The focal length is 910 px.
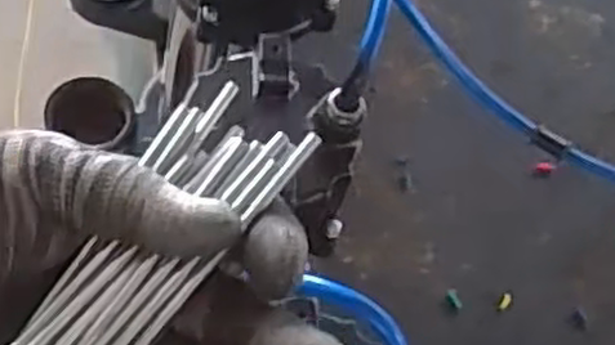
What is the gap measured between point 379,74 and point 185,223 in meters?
0.546

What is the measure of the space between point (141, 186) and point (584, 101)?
61.4cm

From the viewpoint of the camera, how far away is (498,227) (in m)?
0.733

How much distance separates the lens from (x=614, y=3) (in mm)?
868

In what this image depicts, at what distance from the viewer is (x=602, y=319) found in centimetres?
70.4

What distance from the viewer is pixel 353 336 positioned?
0.406 metres

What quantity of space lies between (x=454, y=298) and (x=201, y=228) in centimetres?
45.8

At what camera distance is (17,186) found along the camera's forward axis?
0.863ft

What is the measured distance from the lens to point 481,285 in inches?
27.74

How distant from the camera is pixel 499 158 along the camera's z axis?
2.498 ft

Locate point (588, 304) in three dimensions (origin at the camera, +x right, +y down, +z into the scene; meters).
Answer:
(0.202, 0.099, 0.709)

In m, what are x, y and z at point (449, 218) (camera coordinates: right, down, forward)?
(0.106, 0.037, 0.731)

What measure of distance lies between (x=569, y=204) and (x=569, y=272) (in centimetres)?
6.0

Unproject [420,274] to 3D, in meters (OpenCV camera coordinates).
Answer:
(0.081, 0.076, 0.690)

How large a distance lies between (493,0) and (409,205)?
226 mm

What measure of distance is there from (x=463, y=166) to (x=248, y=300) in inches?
20.01

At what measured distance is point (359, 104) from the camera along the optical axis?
1.470 feet

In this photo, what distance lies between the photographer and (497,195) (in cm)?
74.7
